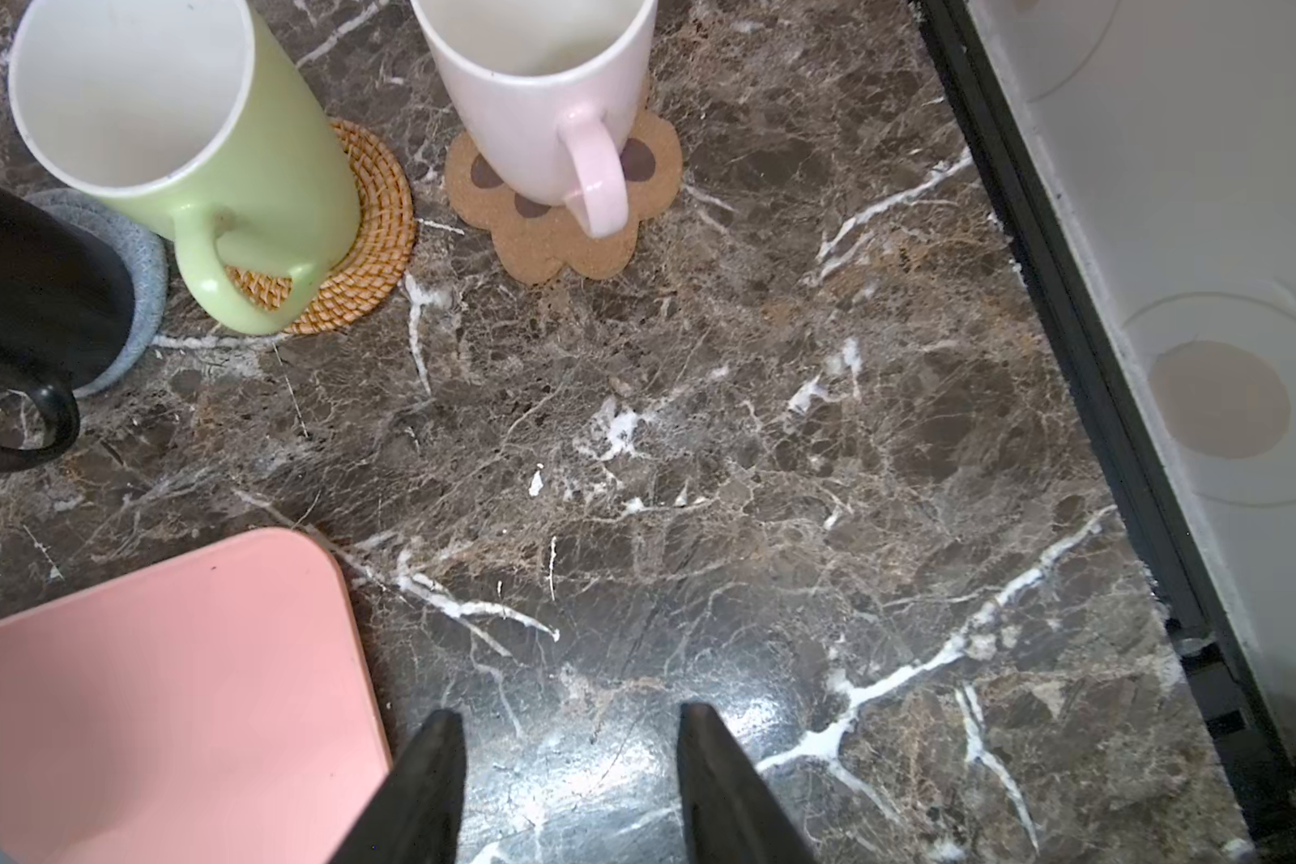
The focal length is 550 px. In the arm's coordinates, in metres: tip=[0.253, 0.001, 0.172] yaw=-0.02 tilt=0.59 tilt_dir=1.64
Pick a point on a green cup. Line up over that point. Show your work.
Green cup: at (164, 108)
Where the gripper would land: (591, 588)
Error right in the picture ≈ -0.171 m
Error up in the picture ≈ 0.182 m
Picture right, in the arm's axes = (cos(yaw), sin(yaw)) = (cos(-0.02), sin(-0.02)) = (1.000, -0.020)
Picture up, in the arm's axes = (-sin(yaw), cos(yaw)) = (0.020, 1.000)
Move = error right · picture right + error up · picture up = -0.171 · (1.000, -0.020) + 0.182 · (0.020, 1.000) = (-0.167, 0.185) m
Goal = tip + move = (0.253, 0.001) + (-0.167, 0.185) = (0.086, 0.186) m
Distance to move = √((-0.167)² + 0.185²) = 0.249 m
Already lined up (within 0.02 m)? 0.249 ≥ 0.02, so no
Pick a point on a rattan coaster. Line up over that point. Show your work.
Rattan coaster: at (364, 276)
Where the gripper would land: (591, 588)
Error right in the picture ≈ -0.115 m
Error up in the picture ≈ 0.141 m
Picture right, in the arm's axes = (cos(yaw), sin(yaw)) = (cos(-0.02), sin(-0.02)) = (1.000, -0.020)
Picture up, in the arm's axes = (-sin(yaw), cos(yaw)) = (0.020, 1.000)
Move = error right · picture right + error up · picture up = -0.115 · (1.000, -0.020) + 0.141 · (0.020, 1.000) = (-0.112, 0.143) m
Goal = tip + move = (0.253, 0.001) + (-0.112, 0.143) = (0.141, 0.144) m
Distance to move = √((-0.112)² + 0.143²) = 0.182 m
Already lined up (within 0.02 m)? 0.182 ≥ 0.02, so no
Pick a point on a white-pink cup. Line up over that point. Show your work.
White-pink cup: at (537, 16)
Where the gripper would land: (591, 588)
Error right in the picture ≈ -0.022 m
Error up in the picture ≈ 0.222 m
Picture right, in the arm's axes = (cos(yaw), sin(yaw)) = (cos(-0.02), sin(-0.02)) = (1.000, -0.020)
Picture up, in the arm's axes = (-sin(yaw), cos(yaw)) = (0.020, 1.000)
Move = error right · picture right + error up · picture up = -0.022 · (1.000, -0.020) + 0.222 · (0.020, 1.000) = (-0.018, 0.222) m
Goal = tip + move = (0.253, 0.001) + (-0.018, 0.222) = (0.235, 0.223) m
Distance to move = √((-0.018)² + 0.222²) = 0.223 m
Already lined up (within 0.02 m)? 0.223 ≥ 0.02, so no
